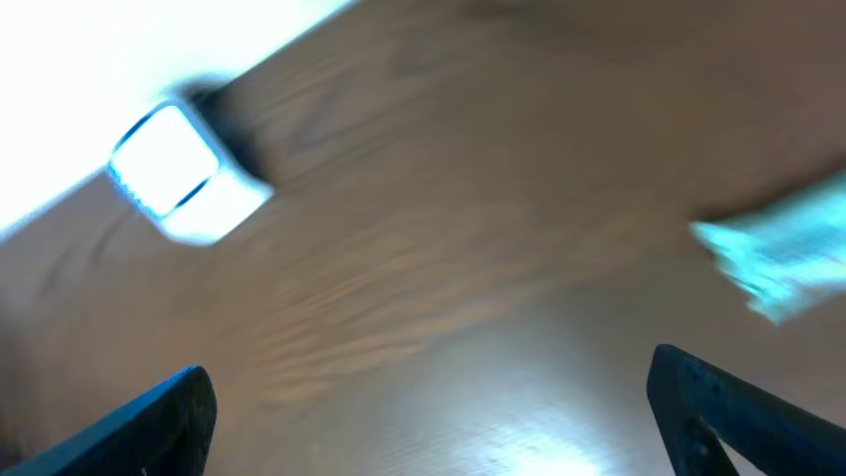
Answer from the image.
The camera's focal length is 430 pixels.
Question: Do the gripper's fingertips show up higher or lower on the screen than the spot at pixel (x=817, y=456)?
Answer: Higher.

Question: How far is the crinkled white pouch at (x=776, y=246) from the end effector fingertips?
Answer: About 36.5 cm.

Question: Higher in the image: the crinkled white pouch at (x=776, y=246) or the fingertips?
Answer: The crinkled white pouch at (x=776, y=246).

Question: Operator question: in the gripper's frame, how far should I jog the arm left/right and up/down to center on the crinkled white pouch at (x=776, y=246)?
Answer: Right by 27.6 cm, down by 7.3 cm.

